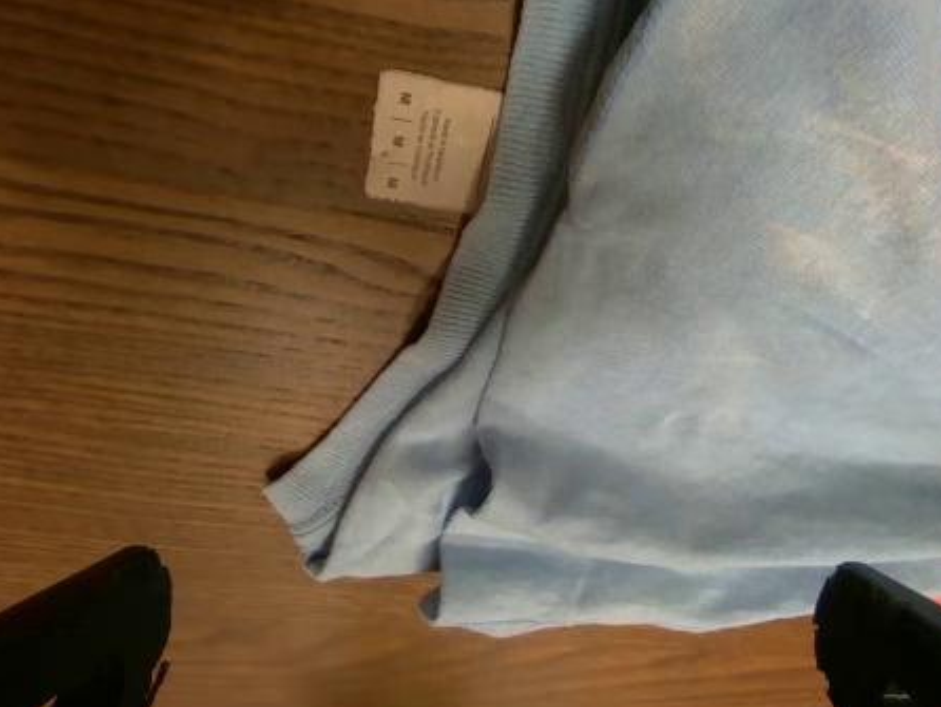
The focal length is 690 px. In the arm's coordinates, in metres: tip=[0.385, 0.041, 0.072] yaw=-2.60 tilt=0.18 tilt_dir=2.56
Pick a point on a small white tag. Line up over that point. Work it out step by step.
Small white tag: at (437, 117)
Spot straight below the gripper: (468, 286)
Offset right in the image ≈ -0.005 m
Offset up in the image ≈ 0.039 m
Image right, in the arm's axes = (cos(yaw), sin(yaw)) = (cos(-2.60), sin(-2.60)) = (-0.857, -0.516)
Image up, in the arm's axes = (-sin(yaw), cos(yaw)) = (0.516, -0.857)
Move = offset right × image right + offset up × image up = -0.005 × (-0.857, -0.516) + 0.039 × (0.516, -0.857) = (0.024, -0.031) m
Goal = tip + move = (0.385, 0.041) + (0.024, -0.031) = (0.409, 0.010) m
Length of the move = √(0.024² + (-0.031)²) = 0.039 m
Lined up before moving (within 0.02 m)? 0.039 ≥ 0.02, so no
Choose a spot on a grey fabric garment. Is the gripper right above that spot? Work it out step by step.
Grey fabric garment: at (817, 364)
Spot straight below the gripper: (468, 286)
Offset right in the image ≈ 0.094 m
Offset up in the image ≈ -0.028 m
Image right, in the arm's axes = (cos(yaw), sin(yaw)) = (cos(-2.60), sin(-2.60)) = (-0.857, -0.516)
Image up, in the arm's axes = (-sin(yaw), cos(yaw)) = (0.516, -0.857)
Move = offset right × image right + offset up × image up = 0.094 × (-0.857, -0.516) + (-0.028) × (0.516, -0.857) = (-0.095, -0.025) m
Goal = tip + move = (0.385, 0.041) + (-0.095, -0.025) = (0.290, 0.016) m
Length of the move = √((-0.095)² + (-0.025)²) = 0.098 m
Lined up (within 0.02 m)? 0.098 ≥ 0.02, so no
